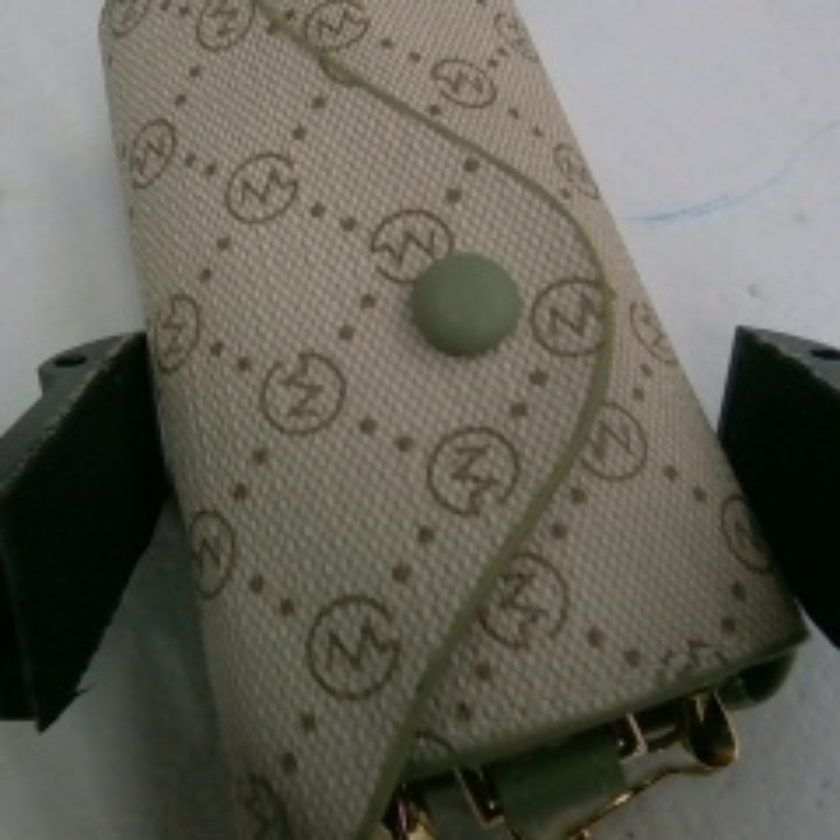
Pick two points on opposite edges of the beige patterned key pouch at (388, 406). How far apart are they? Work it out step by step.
Actual size: about 5.5 cm
Opposite edges: (166, 450), (671, 352)
Size in the image = sqrt((671 - 166)^2 + (450 - 352)^2) = 514 px
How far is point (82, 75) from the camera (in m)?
0.124
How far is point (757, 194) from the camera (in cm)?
12.0
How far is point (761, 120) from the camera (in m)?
0.125
